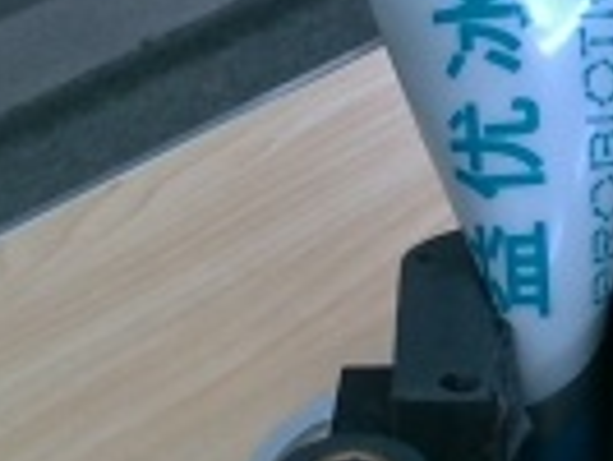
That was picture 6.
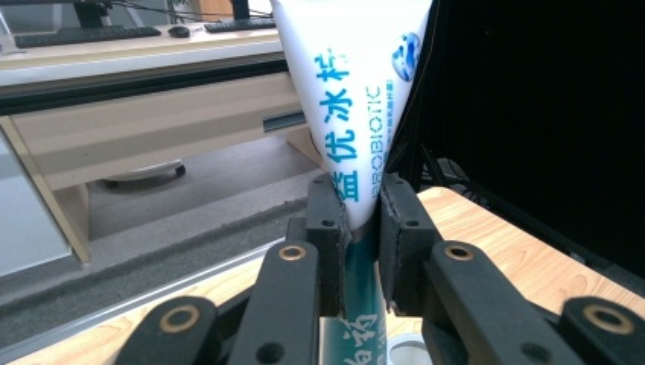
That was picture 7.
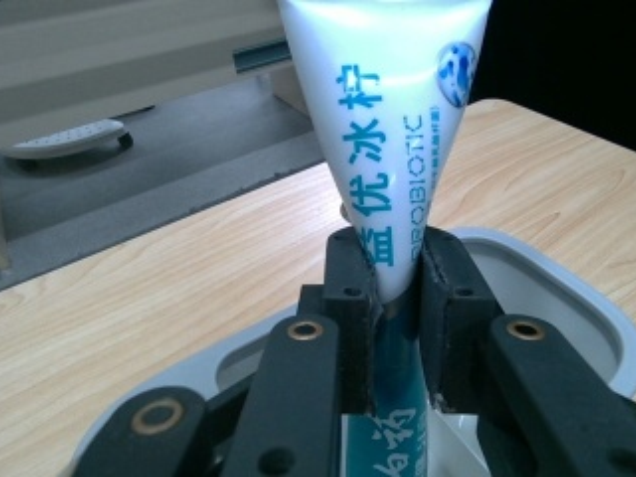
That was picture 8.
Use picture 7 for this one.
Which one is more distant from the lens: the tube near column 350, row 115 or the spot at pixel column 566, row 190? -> The spot at pixel column 566, row 190
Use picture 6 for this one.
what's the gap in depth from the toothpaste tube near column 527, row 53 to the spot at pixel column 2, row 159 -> 134.6 cm
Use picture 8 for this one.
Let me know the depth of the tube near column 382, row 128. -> 8.0 cm
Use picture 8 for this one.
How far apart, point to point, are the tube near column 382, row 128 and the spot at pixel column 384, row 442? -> 6.8 cm
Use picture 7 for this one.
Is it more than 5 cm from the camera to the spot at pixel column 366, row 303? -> Yes
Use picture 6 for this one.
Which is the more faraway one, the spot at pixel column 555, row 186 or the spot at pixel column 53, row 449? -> The spot at pixel column 53, row 449
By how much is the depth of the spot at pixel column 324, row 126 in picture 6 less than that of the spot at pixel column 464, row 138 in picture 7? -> 102.0 cm
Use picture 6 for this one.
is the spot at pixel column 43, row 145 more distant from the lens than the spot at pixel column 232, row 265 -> Yes
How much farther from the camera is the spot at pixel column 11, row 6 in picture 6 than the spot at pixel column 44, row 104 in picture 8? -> 52.2 cm
